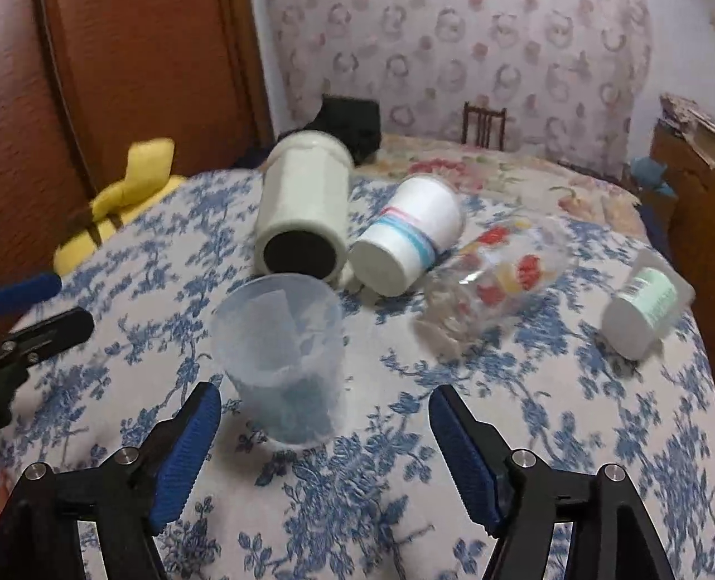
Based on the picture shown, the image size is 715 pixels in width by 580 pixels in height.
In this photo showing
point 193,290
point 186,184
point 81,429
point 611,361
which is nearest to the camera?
point 81,429

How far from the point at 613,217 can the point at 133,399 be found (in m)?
1.215

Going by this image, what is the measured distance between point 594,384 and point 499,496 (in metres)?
0.178

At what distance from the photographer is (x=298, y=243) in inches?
9.27

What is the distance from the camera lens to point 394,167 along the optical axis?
1.123 m

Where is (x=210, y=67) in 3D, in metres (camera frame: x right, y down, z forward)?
(-0.493, -0.791, 0.937)

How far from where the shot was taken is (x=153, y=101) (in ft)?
2.534

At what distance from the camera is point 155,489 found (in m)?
0.058

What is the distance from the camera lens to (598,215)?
0.853m

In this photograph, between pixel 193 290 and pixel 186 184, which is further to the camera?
pixel 186 184

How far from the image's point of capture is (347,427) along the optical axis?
183mm

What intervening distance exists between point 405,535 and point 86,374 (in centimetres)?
25.7

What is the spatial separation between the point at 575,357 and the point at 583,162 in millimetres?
1995

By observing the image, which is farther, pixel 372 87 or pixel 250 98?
pixel 372 87

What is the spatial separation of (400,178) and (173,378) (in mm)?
987

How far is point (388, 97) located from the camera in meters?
1.831

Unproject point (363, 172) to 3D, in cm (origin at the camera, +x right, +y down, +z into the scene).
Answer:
(2.6, -39.0, 109.7)

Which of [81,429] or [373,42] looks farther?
[373,42]

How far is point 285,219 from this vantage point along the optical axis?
0.224m

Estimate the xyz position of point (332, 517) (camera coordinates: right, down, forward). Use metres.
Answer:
(-0.010, 0.113, 0.143)

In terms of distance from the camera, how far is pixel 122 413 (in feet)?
0.601

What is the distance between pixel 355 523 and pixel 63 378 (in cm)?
25.4

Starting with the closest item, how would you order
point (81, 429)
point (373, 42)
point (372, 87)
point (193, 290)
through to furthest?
point (81, 429)
point (193, 290)
point (373, 42)
point (372, 87)
